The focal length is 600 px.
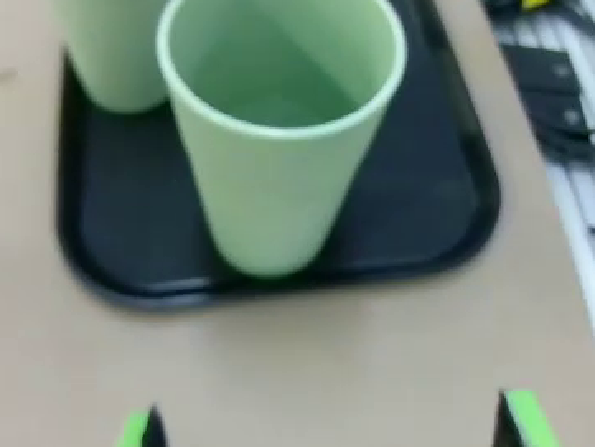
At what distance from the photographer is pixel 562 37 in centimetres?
63.4

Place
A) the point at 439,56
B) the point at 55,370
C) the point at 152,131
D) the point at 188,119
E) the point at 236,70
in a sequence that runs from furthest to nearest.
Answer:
the point at 439,56 > the point at 152,131 > the point at 55,370 > the point at 236,70 > the point at 188,119

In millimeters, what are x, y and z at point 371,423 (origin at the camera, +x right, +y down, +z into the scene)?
(39, 105, 304)

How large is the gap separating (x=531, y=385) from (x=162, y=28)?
267 millimetres

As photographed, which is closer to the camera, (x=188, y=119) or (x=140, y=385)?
(x=188, y=119)

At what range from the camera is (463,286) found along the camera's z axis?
0.34 meters

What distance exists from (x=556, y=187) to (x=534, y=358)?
10.69 inches

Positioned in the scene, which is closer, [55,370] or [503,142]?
[55,370]

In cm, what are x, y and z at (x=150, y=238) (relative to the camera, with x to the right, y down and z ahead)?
(-8.3, 0.9, 33.4)

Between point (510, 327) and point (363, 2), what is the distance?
0.21 m

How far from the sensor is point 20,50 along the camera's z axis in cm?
38.4

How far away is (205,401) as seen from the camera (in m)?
0.30

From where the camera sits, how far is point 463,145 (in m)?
0.37

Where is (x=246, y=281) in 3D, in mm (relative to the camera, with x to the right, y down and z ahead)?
(-28, 32, 328)

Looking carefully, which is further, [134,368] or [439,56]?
[439,56]

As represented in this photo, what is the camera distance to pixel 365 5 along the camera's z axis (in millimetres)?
216

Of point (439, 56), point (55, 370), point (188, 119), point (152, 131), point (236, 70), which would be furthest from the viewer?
point (439, 56)

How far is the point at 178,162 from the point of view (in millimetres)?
356

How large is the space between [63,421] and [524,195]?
11.95 inches

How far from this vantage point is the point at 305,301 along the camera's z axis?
32.8 centimetres

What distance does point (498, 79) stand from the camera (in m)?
0.40

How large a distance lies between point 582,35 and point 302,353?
551 millimetres

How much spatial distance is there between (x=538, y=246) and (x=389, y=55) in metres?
0.20
